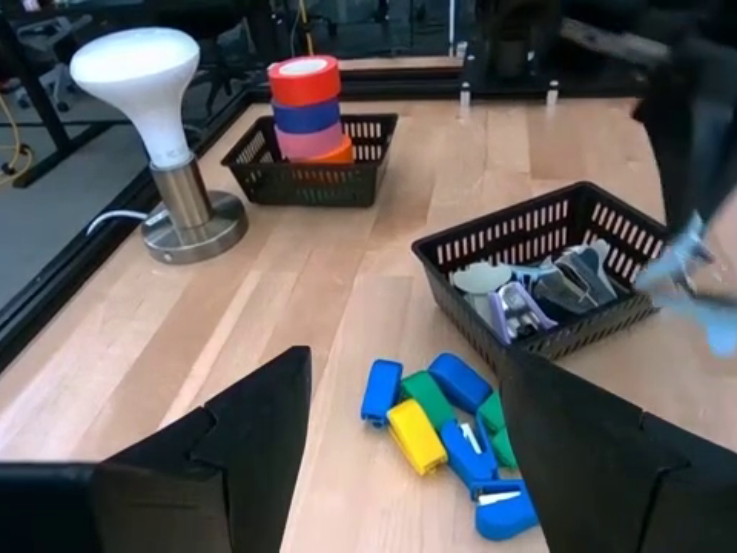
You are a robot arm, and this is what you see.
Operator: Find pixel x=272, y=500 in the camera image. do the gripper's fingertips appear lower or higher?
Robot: Higher.
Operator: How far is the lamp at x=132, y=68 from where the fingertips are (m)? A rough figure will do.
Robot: 0.34 metres.
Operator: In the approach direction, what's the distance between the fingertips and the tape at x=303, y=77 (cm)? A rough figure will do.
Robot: 36 centimetres.
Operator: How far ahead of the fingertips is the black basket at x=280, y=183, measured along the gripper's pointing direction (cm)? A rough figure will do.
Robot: 38 centimetres.
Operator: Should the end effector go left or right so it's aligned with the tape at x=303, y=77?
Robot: Left.
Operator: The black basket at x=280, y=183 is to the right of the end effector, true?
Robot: No.
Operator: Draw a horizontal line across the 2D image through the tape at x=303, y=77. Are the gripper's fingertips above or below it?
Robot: Below.
